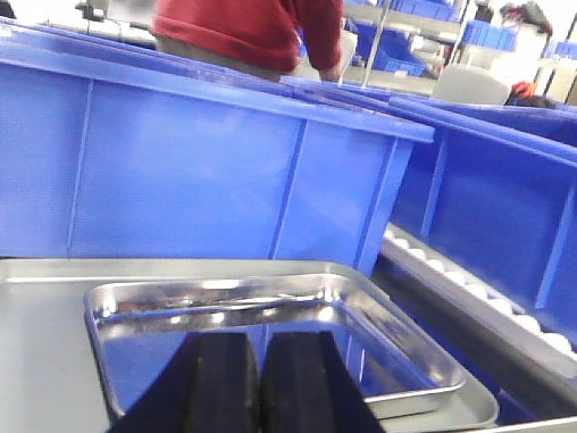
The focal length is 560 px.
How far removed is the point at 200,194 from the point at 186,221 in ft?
0.092

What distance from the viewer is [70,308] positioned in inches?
16.90

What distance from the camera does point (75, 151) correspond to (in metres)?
0.456

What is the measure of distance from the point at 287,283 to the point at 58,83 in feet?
0.881

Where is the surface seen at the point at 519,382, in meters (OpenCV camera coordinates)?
(0.207, 0.149, 0.530)

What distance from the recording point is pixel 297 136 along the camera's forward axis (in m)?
0.527

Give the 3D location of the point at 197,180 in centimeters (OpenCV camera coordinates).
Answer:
(-8.4, -3.4, 51.3)

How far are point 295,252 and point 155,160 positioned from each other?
178 mm

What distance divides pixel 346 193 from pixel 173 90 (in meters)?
0.218

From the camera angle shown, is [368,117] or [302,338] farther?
[368,117]

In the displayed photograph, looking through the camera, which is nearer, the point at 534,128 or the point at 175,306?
the point at 175,306

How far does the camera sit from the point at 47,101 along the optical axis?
431 mm

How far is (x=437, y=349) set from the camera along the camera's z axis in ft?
1.468

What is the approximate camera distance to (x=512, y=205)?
630 mm

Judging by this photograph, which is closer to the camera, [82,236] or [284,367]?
[284,367]

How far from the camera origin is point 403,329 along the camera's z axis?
1.592 ft

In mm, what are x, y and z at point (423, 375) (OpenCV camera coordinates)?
(102, 121, 441)

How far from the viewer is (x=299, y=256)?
1.912 feet

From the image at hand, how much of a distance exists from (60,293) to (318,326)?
23.0 centimetres

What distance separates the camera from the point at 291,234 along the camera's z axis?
0.573m

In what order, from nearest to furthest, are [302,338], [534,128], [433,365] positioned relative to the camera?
[302,338] < [433,365] < [534,128]

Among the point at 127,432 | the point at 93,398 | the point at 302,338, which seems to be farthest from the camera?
the point at 93,398

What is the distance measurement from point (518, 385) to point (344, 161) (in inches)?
10.20
